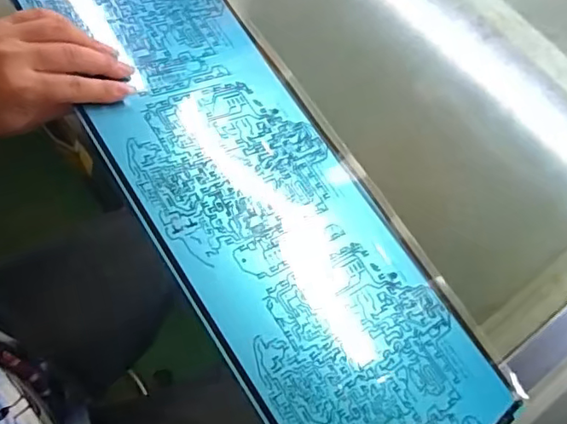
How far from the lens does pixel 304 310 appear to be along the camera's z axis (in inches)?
16.66

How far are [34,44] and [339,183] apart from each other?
0.880 ft

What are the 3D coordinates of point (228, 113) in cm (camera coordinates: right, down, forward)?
(-4.8, -8.3, 48.8)

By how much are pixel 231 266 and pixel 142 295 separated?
0.802 ft

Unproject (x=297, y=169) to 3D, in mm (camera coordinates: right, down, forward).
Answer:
(11, -36, 492)

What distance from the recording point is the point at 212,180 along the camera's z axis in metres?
0.442

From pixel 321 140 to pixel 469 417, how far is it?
9.96 inches

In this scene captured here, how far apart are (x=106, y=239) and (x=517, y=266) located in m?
0.408

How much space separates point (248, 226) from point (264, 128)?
0.104 m

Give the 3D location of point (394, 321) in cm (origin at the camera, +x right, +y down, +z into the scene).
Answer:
(8.4, 8.5, 45.9)

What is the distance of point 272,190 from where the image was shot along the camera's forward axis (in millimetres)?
468

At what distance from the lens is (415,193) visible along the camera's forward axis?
21.36 inches

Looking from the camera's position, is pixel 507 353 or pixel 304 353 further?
pixel 507 353

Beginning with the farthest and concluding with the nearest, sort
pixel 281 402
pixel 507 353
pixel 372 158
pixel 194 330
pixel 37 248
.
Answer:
pixel 194 330 → pixel 37 248 → pixel 372 158 → pixel 507 353 → pixel 281 402

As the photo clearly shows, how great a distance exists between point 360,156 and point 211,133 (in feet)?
0.498

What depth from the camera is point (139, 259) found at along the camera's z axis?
2.051ft

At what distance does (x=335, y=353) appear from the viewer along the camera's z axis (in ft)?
1.369

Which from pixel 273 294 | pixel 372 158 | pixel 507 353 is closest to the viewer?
pixel 273 294

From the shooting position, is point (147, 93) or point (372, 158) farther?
point (372, 158)

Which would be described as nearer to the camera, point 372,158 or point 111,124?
point 111,124

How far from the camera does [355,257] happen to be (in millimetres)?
474

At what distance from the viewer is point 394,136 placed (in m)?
0.549

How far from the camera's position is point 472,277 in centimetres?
52.2
